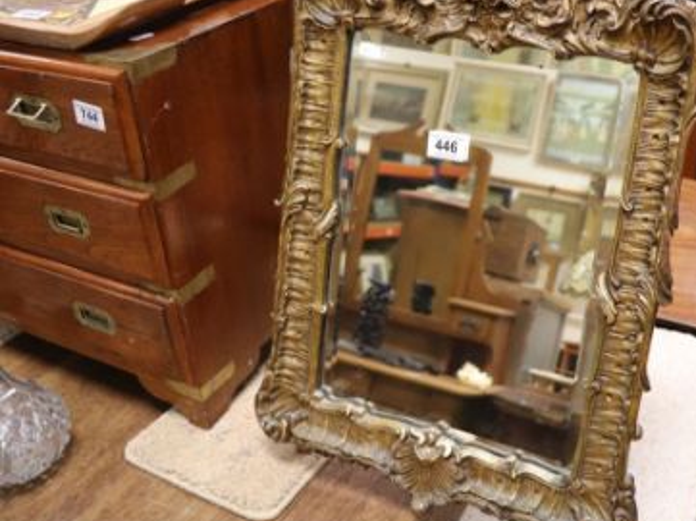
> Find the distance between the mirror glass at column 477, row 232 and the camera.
Close to 139 centimeters.
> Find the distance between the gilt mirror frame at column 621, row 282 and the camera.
Close to 123 centimeters.
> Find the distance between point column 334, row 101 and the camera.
Close to 131 centimeters.
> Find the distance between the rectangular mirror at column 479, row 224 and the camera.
Close to 139 centimeters.
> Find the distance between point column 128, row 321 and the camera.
Close to 144 centimeters.
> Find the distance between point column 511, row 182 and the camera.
Close to 136 centimeters.
